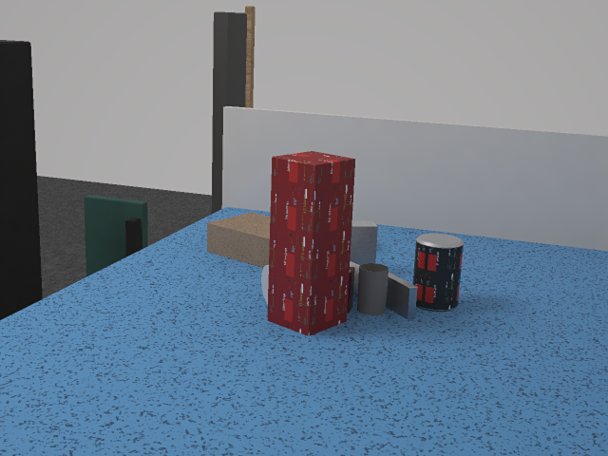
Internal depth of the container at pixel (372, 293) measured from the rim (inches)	2.5 inches
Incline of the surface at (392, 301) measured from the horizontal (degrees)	90°
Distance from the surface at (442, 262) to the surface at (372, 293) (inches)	4.6 inches
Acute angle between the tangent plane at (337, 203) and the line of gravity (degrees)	0°
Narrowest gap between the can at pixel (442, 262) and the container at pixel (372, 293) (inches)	2.0 inches
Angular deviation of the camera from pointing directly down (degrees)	75°
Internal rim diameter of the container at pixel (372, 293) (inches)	1.7 inches
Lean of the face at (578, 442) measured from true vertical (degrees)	90°
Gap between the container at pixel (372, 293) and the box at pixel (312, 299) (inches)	1.7 inches
